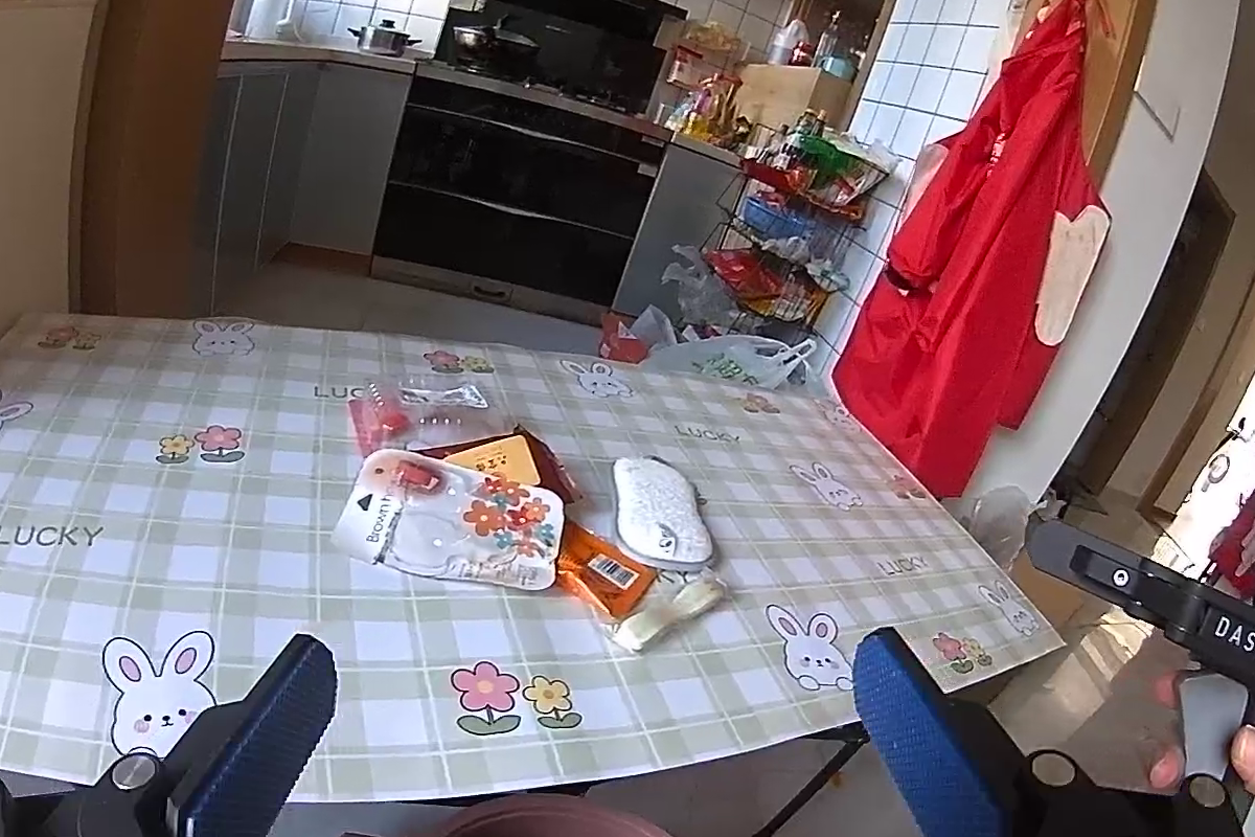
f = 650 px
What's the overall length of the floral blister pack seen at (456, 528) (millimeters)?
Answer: 170 millimeters or so.
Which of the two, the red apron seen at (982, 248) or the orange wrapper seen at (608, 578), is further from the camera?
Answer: The red apron is the more distant one.
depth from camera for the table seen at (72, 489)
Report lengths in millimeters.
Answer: I'd say 378 millimeters.
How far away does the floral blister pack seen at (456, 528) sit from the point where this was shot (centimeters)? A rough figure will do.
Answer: Its depth is about 48 centimeters.
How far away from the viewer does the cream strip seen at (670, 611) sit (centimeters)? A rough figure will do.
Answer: That's 47 centimeters.
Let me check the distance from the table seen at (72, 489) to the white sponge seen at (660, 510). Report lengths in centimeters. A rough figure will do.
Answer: ~50 centimeters
